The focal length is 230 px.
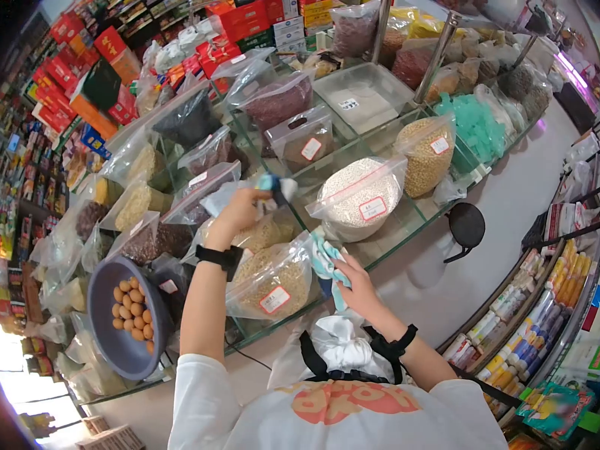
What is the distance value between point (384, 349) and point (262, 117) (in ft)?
2.124

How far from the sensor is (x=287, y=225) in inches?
29.57

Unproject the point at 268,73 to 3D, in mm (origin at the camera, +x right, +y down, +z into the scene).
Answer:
(-123, -554, 714)

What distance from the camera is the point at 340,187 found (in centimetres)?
51.4

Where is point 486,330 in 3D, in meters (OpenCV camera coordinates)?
(1.164, 0.673, 0.981)

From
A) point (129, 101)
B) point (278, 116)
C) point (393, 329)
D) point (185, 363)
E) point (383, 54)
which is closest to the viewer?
point (185, 363)

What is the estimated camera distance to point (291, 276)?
502mm

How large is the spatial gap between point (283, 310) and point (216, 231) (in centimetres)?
23.9

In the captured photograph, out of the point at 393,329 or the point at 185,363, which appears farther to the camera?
the point at 393,329

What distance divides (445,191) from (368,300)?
423 millimetres

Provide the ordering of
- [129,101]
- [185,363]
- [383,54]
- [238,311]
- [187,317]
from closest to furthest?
[185,363]
[187,317]
[238,311]
[383,54]
[129,101]

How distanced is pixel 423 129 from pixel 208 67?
1537 mm

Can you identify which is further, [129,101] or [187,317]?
[129,101]

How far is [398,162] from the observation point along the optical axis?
50.2 cm

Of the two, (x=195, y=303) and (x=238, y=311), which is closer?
(x=195, y=303)

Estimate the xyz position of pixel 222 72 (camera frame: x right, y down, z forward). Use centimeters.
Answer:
(-31.1, -59.1, 72.2)

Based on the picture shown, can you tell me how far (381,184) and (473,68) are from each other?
92.2 centimetres

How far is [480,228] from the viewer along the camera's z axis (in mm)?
1063

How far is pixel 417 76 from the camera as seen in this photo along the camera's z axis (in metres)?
0.733

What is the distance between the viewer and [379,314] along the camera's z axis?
384mm

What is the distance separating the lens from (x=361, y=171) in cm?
52.3

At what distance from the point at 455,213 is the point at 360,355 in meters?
1.102

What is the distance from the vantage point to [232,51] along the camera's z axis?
4.162 ft
